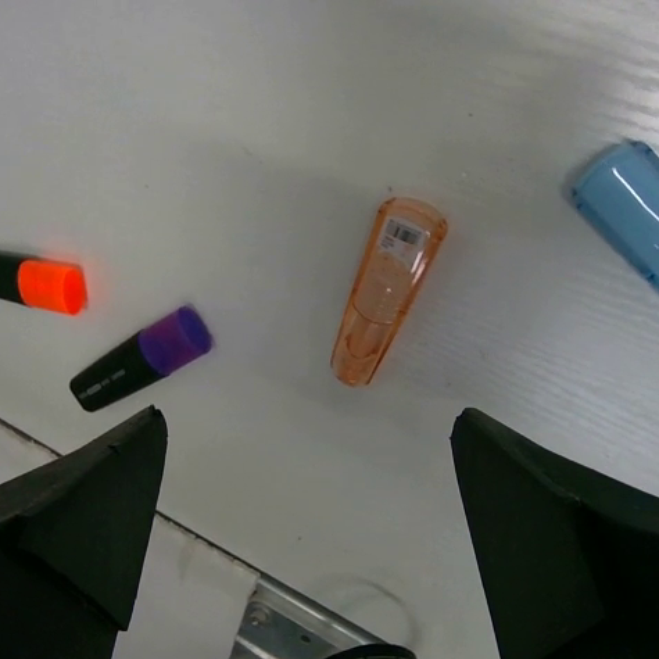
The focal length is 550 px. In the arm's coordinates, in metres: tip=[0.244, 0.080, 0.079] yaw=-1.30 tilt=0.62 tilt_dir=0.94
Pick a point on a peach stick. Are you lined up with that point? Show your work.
Peach stick: pixel (386, 292)
Going straight down, the gripper lands at: (395, 319)
Gap right in the image ≈ -0.004 m
Gap up in the image ≈ 0.012 m
Image right, in the arm's axes = (cos(yaw), sin(yaw)) = (cos(-1.30), sin(-1.30)) = (0.267, -0.964)
Image up, in the arm's axes = (-sin(yaw), cos(yaw)) = (0.964, 0.267)
Move = gap right * image right + gap up * image up = -0.004 * (0.267, -0.964) + 0.012 * (0.964, 0.267) = (0.011, 0.007) m
Target = tip + move = (0.244, 0.080) + (0.011, 0.007) = (0.255, 0.087) m
Distance to move = sqrt(0.011^2 + 0.007^2) = 0.013 m
Lined up (within 0.02 m)? 0.013 < 0.02, so yes
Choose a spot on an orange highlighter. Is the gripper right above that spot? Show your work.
Orange highlighter: pixel (11, 278)
Going straight down, the gripper lands at: (395, 319)
Gap right in the image ≈ -0.213 m
Gap up in the image ≈ -0.003 m
Image right, in the arm's axes = (cos(yaw), sin(yaw)) = (cos(-1.30), sin(-1.30)) = (0.267, -0.964)
Image up, in the arm's axes = (-sin(yaw), cos(yaw)) = (0.964, 0.267)
Move = gap right * image right + gap up * image up = -0.213 * (0.267, -0.964) + (-0.003) * (0.964, 0.267) = (-0.060, 0.205) m
Target = tip + move = (0.244, 0.080) + (-0.060, 0.205) = (0.184, 0.285) m
Distance to move = sqrt((-0.060)^2 + 0.205^2) = 0.214 m
Lined up (within 0.02 m)? 0.214 >= 0.02, so no
